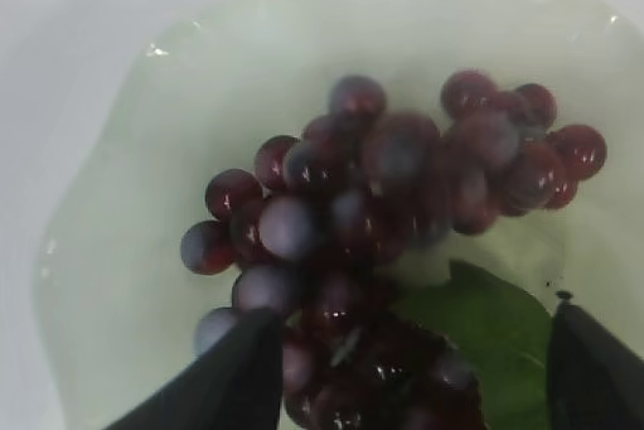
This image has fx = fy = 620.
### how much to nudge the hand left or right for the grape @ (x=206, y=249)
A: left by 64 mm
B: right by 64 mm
A

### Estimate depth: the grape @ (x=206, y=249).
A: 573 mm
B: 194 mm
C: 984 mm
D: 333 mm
B

